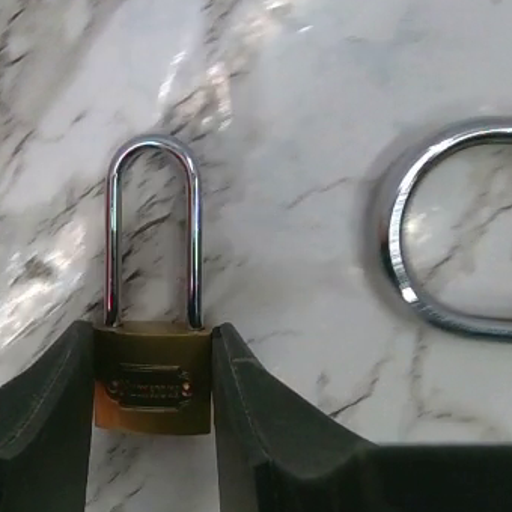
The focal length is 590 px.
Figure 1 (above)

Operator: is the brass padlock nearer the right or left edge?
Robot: left
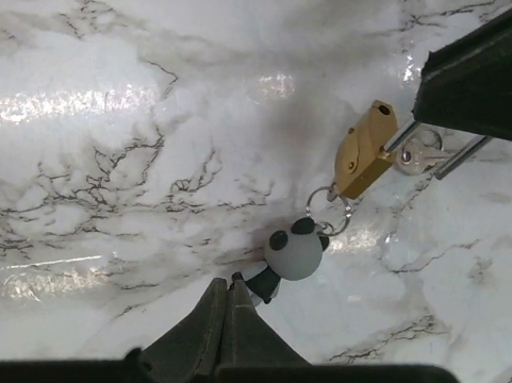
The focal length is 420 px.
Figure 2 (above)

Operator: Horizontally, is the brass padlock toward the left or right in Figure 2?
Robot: right
